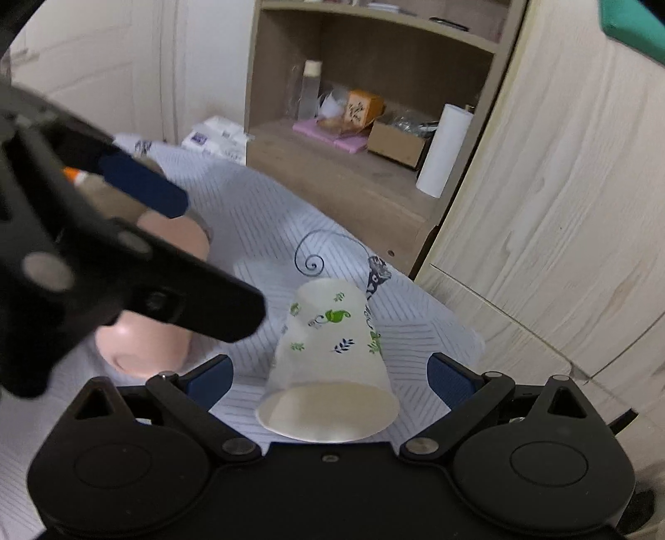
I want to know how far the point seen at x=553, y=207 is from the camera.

32.1 cm

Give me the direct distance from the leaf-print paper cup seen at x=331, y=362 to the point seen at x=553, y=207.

38.1 cm

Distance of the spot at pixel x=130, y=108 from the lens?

99.9 cm

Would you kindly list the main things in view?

Paper cup, patterned cloth, pink object, shelves, small boxes, white roll, door, black gripper parts

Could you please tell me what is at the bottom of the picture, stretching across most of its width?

It is a black robotic gripper with two jaws.

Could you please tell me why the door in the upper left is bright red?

It isn't red; it's white.

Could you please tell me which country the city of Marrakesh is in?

Morocco

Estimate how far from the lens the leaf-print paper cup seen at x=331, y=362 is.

11.9 cm

